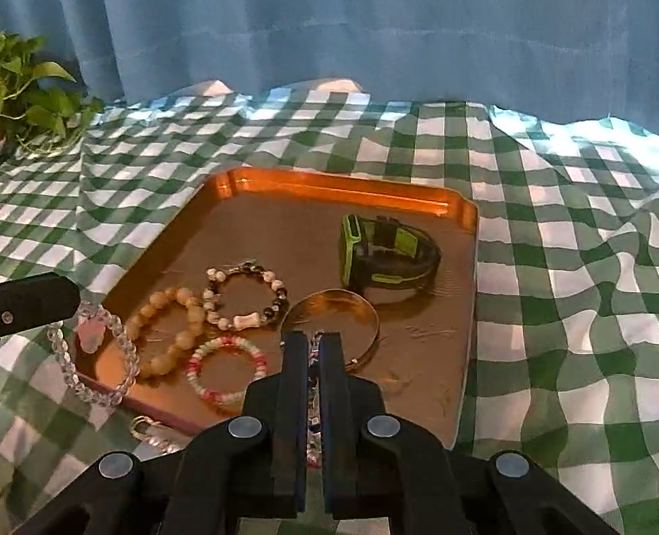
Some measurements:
**Question:** How do point (259, 529) and point (477, 133) compare, which is closer to the camera?
**Answer:** point (259, 529)

**Question:** Is point (73, 262) more distant from the camera than 570mm?
**Answer:** no

**Question:** Which of point (430, 389) and point (262, 426) is at the front, depth-wise?
**Answer:** point (262, 426)

**Question:** Judging from the image, how far is point (630, 145) from point (354, 468)? Use millimetres.
**Answer:** ~553mm

**Question:** Distance of point (354, 468) from the lens? Use millimetres.
**Answer:** ~73mm

**Question:** Less than 300mm between the lens and point (630, 145)?
**Answer:** no

